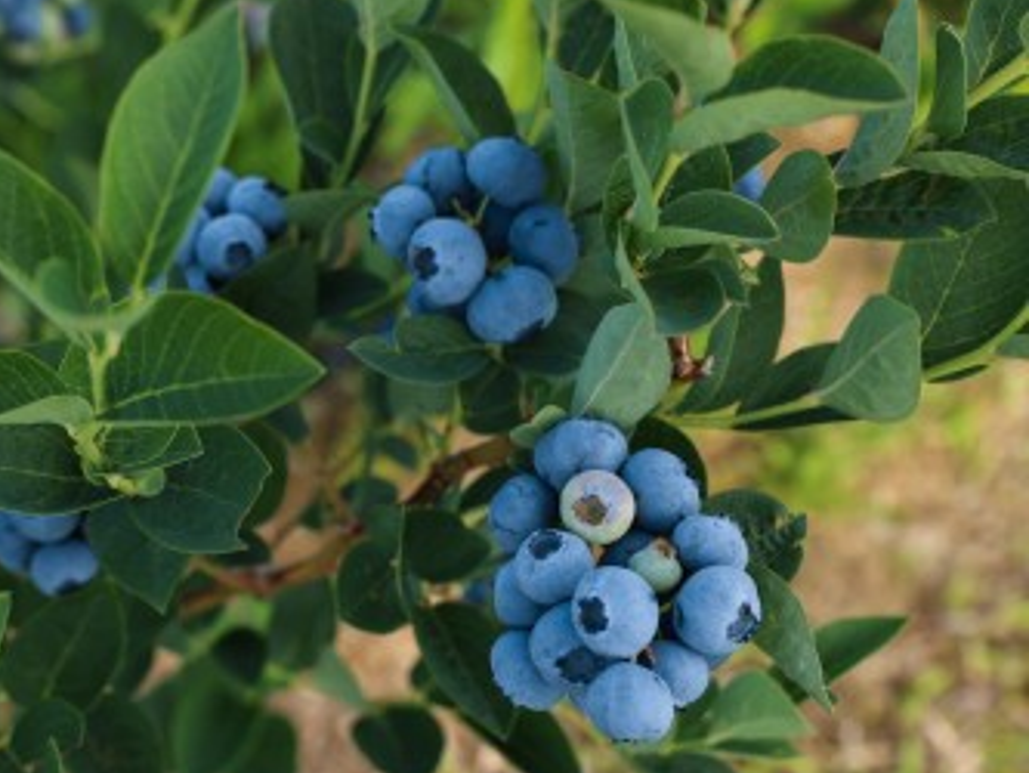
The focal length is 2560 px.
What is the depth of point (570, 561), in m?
0.42
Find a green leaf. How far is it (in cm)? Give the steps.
Location: (168, 146)
Edges: (122, 276), (220, 13)
Size in pixels = √((220 − 122)² + (276 − 13)²) = 281 px
Actual size ≈ 4.7 cm
Distance = focal length × actual size ÷ size in pixels = 2560 × 4.7 ÷ 281 = 42.8 cm
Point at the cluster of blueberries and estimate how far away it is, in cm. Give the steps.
Location: (613, 582)
Edges: (570, 418), (656, 740)
Size in pixels = √((656 − 570)² + (740 − 418)²) = 333 px
Actual size ≈ 5.4 cm
Distance = focal length × actual size ÷ size in pixels = 2560 × 5.4 ÷ 333 = 41.5 cm
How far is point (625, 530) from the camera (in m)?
0.42
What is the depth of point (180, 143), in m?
0.43
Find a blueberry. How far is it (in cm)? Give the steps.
Location: (511, 304)
Edges: (468, 326), (554, 286)
Size in pixels = √((554 − 468)² + (326 − 286)²) = 95 px
Actual size ≈ 1.7 cm
Distance = focal length × actual size ÷ size in pixels = 2560 × 1.7 ÷ 95 = 45.8 cm
